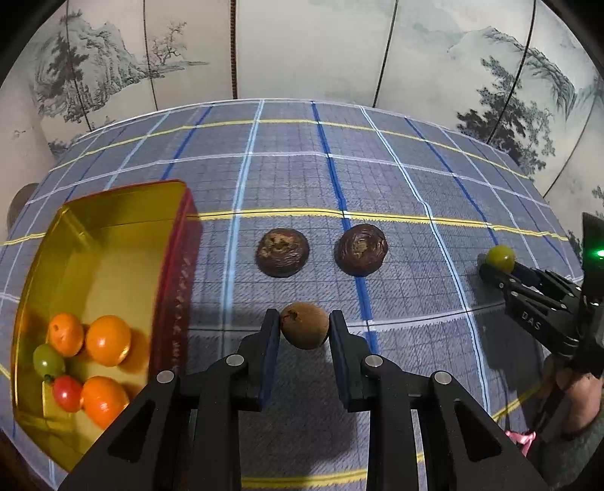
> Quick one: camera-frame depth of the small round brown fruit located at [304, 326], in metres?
~0.106 metres
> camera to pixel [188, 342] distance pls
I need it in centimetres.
~14.1 centimetres
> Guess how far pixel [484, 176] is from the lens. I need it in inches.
~12.7 inches
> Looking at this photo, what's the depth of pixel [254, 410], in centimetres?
~6.4 centimetres
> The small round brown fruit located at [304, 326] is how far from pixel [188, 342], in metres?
~0.093 metres
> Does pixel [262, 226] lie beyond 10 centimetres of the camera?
yes
